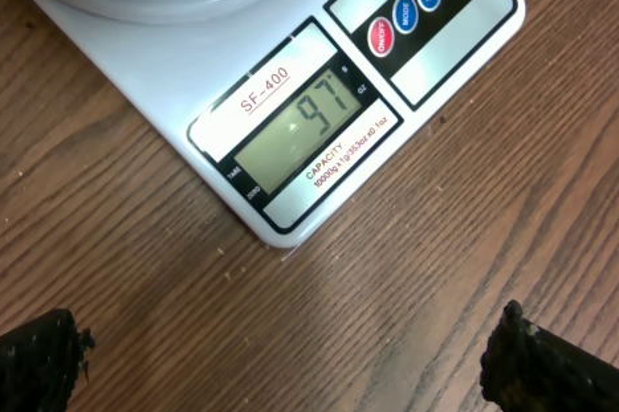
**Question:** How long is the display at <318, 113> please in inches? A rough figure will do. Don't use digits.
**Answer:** Two inches

